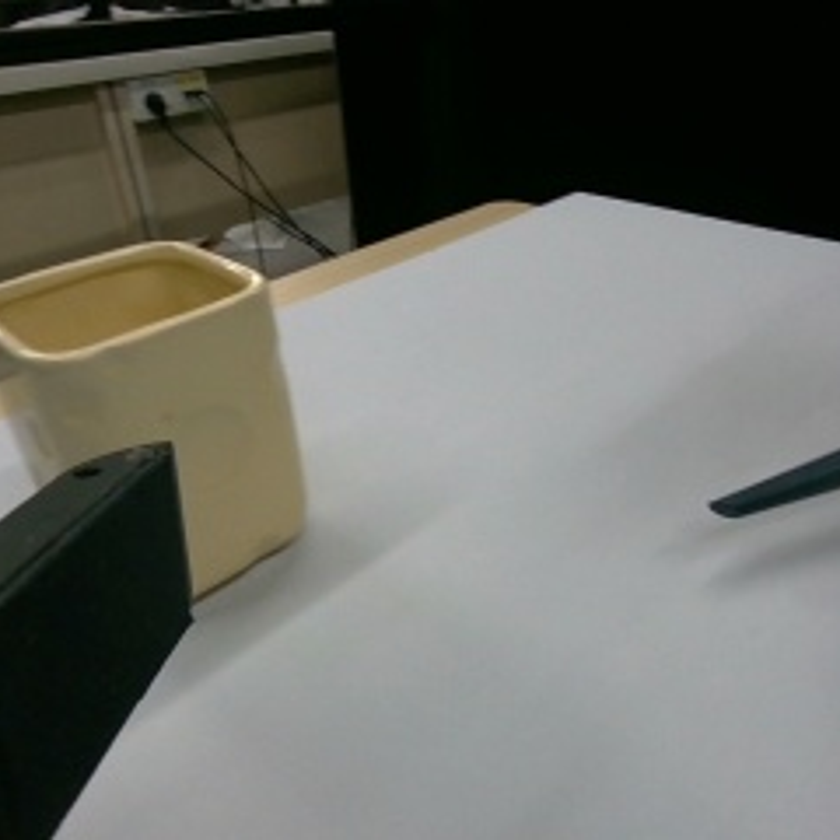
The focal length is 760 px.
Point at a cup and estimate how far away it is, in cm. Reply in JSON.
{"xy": [152, 393], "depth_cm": 22.8}
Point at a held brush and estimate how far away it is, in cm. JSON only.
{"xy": [820, 477], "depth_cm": 28.3}
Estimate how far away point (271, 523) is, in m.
0.28
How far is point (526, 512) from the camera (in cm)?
31.9
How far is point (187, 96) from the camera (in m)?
1.58
